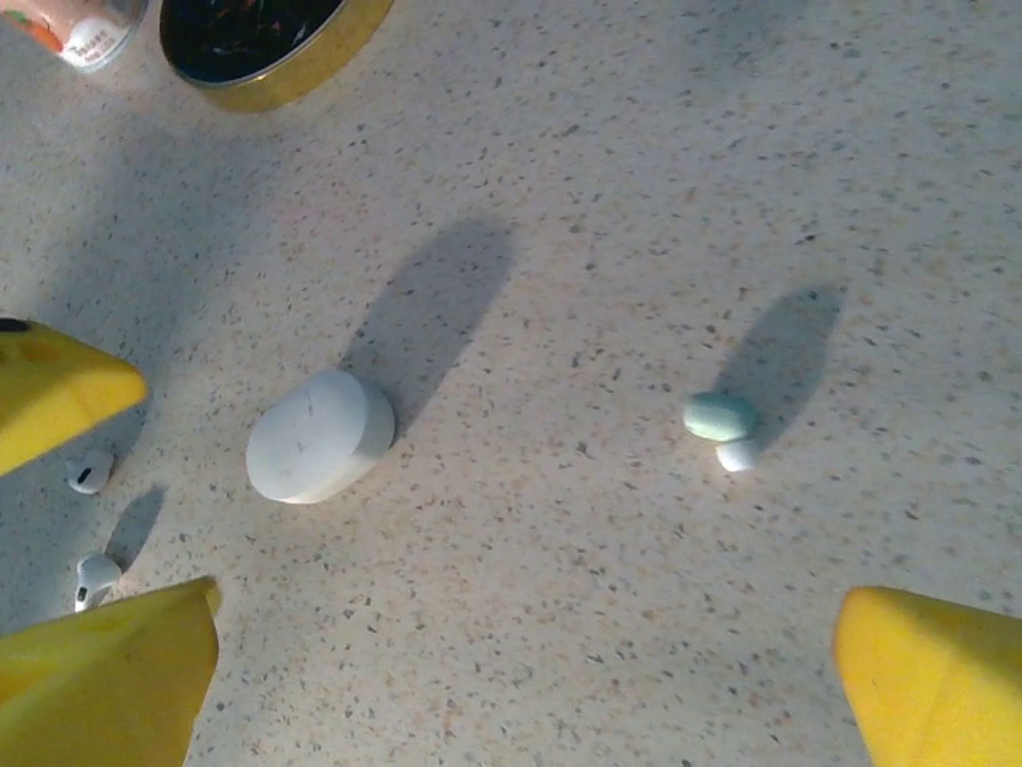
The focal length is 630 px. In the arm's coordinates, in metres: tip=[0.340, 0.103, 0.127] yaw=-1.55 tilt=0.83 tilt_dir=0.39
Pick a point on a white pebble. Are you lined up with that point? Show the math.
White pebble: at (740, 454)
Where the gripper would land if it went straight down: (660, 601)
Offset right in the picture ≈ 0.029 m
Offset up in the picture ≈ 0.042 m
Picture right, in the arm's axes = (cos(yaw), sin(yaw)) = (cos(-1.55), sin(-1.55)) = (0.021, -1.000)
Picture up, in the arm's axes = (-sin(yaw), cos(yaw)) = (1.000, 0.021)
Move = offset right · picture right + offset up · picture up = 0.029 · (0.021, -1.000) + 0.042 · (1.000, 0.021) = (0.043, -0.028) m
Goal = tip + move = (0.340, 0.103) + (0.043, -0.028) = (0.383, 0.075) m
Length of the move = √(0.043² + (-0.028)²) = 0.051 m
Lined up (within 0.02 m)? 0.051 ≥ 0.02, so no
